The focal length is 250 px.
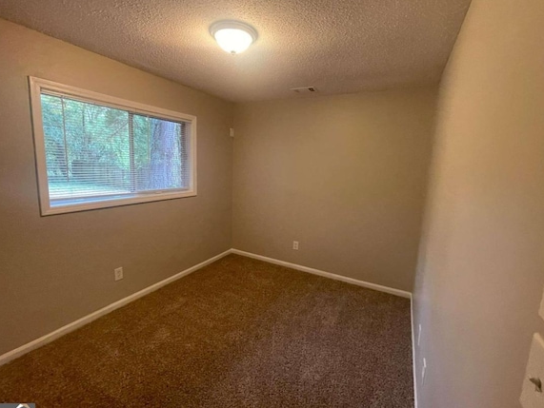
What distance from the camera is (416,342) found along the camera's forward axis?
1940mm

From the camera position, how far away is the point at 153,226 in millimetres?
2712

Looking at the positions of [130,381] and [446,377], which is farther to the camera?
[130,381]

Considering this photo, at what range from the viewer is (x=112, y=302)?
242 centimetres

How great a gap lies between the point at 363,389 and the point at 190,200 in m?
2.50

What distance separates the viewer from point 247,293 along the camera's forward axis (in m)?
2.83

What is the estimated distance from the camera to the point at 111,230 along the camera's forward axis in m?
2.34

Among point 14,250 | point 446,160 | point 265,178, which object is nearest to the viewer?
point 446,160

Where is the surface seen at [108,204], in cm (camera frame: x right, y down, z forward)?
(-147, 0, 227)

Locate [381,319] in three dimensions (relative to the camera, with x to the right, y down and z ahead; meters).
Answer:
(1.05, 1.10, 2.45)

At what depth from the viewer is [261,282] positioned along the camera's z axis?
308cm

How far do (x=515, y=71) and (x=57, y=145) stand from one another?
258 cm

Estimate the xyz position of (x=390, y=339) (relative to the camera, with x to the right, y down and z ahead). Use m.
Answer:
(1.00, 1.15, 2.18)

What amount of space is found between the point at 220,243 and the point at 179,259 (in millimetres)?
766

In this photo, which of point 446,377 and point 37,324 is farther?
point 37,324

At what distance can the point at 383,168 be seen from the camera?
9.17 ft

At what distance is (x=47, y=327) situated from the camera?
1.99m

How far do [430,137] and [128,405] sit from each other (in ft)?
10.5

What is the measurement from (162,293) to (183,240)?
0.64m

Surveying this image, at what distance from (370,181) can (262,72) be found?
1648 mm

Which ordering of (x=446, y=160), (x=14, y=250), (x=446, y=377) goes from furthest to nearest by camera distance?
(x=14, y=250) > (x=446, y=160) > (x=446, y=377)

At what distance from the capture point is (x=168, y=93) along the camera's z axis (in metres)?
2.65

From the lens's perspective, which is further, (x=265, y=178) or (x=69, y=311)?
(x=265, y=178)
